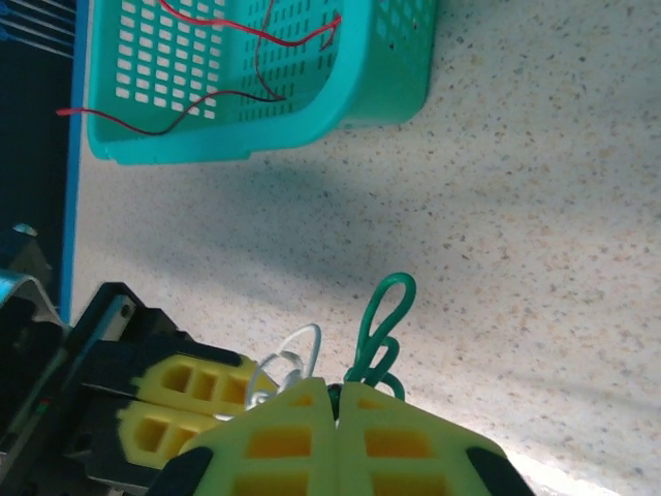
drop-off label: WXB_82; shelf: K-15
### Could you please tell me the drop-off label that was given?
WXB_82

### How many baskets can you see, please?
One basket

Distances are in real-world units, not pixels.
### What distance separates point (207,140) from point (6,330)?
The distance is about 11.5 centimetres.

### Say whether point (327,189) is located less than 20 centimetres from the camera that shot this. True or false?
False.

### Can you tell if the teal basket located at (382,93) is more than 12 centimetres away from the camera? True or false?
True.

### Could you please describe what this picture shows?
A robot's yellow gripper fingers are near looped green and white wires on a speckled surface, with a teal plastic basket holding red wires nearby.

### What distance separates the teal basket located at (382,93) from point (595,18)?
Estimated: 10.0 centimetres.

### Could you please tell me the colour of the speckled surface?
The speckled surface is a pale off-white or grey.

